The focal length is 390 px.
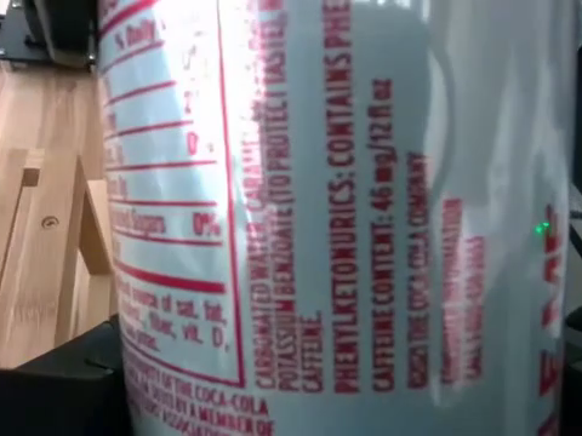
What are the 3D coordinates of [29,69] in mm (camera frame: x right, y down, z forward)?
(-352, -200, 516)

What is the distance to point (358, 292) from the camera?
0.050m

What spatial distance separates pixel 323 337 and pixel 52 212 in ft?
0.740

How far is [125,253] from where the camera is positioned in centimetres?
6.1

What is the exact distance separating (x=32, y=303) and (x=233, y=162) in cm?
19.5

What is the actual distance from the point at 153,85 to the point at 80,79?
0.569m

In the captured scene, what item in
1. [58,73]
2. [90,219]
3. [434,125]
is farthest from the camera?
[58,73]

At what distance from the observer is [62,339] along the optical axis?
19.5cm

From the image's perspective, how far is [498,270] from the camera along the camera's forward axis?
5.2 centimetres

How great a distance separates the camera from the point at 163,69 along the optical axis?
0.053 metres

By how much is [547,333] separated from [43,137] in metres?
0.536

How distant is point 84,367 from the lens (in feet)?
0.186

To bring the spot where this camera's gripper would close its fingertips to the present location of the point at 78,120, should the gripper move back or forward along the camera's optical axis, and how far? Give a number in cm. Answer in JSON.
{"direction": "forward", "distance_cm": 37.6}

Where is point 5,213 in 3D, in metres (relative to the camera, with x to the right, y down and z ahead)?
(-0.162, -0.002, 0.217)

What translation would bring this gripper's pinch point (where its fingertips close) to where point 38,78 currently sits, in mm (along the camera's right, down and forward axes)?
(-344, -207, 401)

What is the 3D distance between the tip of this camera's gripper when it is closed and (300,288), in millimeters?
60

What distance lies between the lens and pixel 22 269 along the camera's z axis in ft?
0.661

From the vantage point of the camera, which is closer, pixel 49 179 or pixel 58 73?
pixel 49 179

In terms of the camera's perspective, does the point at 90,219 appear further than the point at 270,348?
Yes

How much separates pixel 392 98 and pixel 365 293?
2.5 cm

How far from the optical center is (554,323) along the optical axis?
0.055m

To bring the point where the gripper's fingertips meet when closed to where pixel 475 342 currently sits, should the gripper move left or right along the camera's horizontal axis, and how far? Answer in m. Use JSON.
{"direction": "right", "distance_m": 0.017}

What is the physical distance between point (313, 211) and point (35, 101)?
56.7 cm

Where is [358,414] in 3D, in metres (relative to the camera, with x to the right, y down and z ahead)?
(0.009, 0.026, 0.051)

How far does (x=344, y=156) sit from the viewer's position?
5.0 centimetres

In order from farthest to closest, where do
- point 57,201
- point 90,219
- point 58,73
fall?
point 58,73
point 90,219
point 57,201

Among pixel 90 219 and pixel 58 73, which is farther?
pixel 58 73
